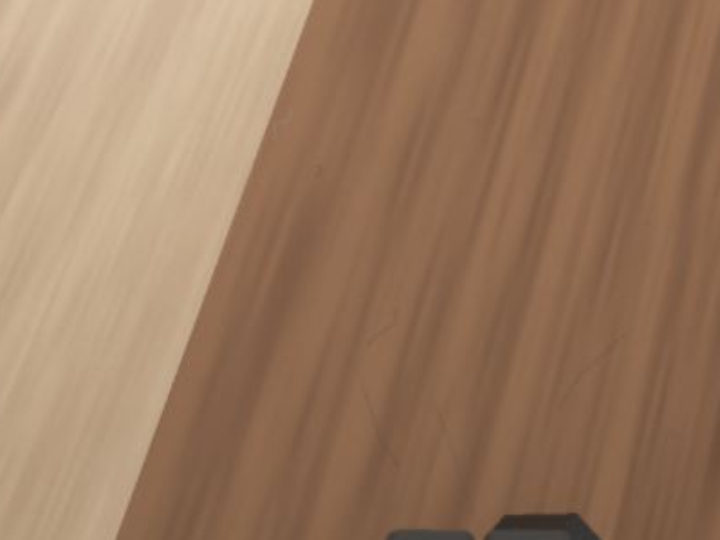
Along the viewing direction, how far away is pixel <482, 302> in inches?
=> About 10.8 inches
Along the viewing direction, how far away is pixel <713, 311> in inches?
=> About 11.6 inches
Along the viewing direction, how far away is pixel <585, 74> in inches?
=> About 11.7 inches
